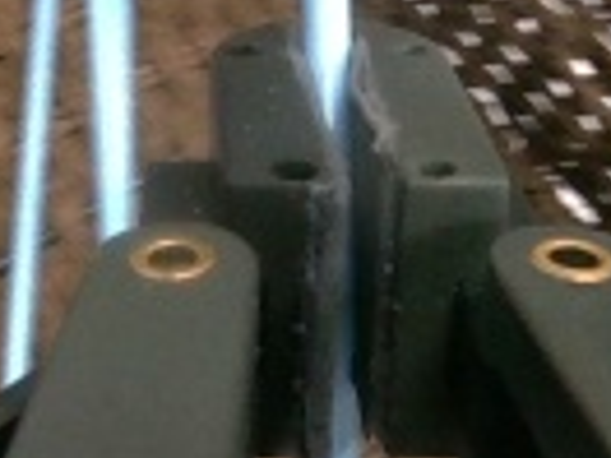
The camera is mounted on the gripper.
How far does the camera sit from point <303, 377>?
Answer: 3.5 in.
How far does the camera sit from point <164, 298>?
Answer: 2.9 in.
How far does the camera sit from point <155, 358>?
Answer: 2.6 in.
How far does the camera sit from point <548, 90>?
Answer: 9.3 in.
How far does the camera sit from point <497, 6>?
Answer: 9.3 in.
